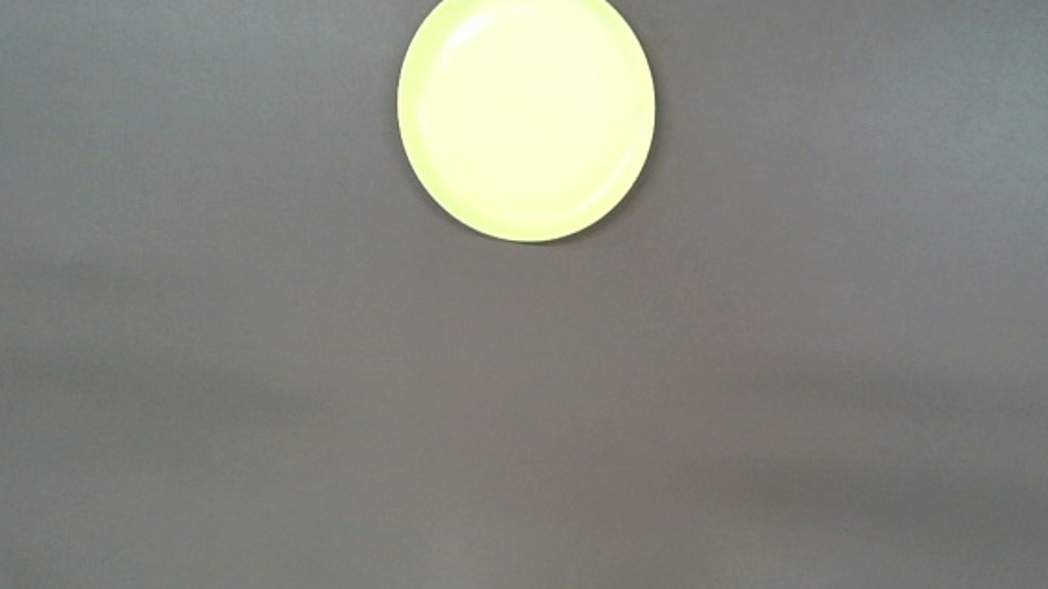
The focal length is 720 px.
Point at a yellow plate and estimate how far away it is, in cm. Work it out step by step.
Position in the image: (524, 88)
Endpoints: (398, 106), (653, 106)
Size in the image = 653 - 398 = 255 px
Physical size: about 18.4 cm
Distance from the camera = focal length * physical size / size in the image = 720 * 18.4 / 255 = 52.0 cm
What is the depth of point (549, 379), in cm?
58.9
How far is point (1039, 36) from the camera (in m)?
0.51
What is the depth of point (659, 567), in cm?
63.4
